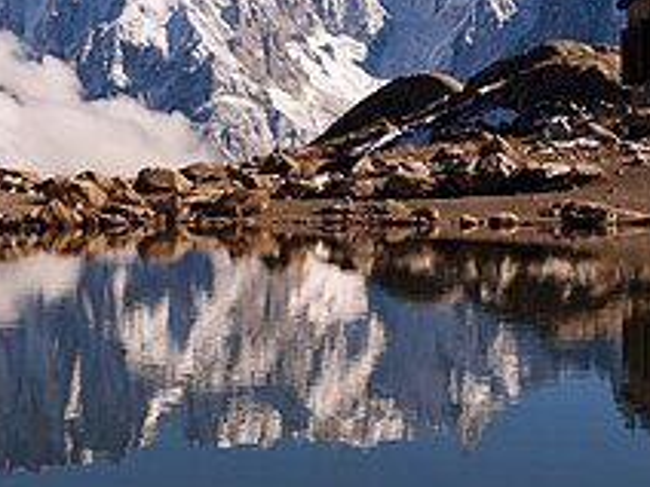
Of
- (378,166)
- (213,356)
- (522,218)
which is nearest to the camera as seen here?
(213,356)

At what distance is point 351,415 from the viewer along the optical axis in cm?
954

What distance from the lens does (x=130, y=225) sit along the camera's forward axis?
29860mm

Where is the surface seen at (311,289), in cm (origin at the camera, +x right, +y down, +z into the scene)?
(-14, 45, 1773)

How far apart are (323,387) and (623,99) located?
3412cm

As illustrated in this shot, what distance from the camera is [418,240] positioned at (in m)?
26.1

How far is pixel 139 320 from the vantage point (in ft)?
48.3

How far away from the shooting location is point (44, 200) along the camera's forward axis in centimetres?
3132

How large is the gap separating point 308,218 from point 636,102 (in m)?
15.1

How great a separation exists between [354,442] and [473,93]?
3970cm

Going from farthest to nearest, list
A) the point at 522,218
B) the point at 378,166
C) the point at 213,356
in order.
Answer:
the point at 378,166
the point at 522,218
the point at 213,356

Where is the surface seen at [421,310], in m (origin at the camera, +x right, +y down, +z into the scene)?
(0.82, 0.57, 15.24)

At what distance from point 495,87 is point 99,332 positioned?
1321 inches

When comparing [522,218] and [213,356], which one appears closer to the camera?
[213,356]

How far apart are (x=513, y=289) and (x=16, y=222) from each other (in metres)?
13.5

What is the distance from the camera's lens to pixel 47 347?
12.7 meters

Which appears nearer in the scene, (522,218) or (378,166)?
(522,218)

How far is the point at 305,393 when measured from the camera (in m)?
10.4

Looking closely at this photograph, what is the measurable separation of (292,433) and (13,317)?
247 inches

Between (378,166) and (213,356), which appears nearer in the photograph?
(213,356)

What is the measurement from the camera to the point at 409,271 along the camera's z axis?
19975mm

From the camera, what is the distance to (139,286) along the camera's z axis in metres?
18.1

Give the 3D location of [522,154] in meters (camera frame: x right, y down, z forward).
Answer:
(3.91, -1.77, 35.20)
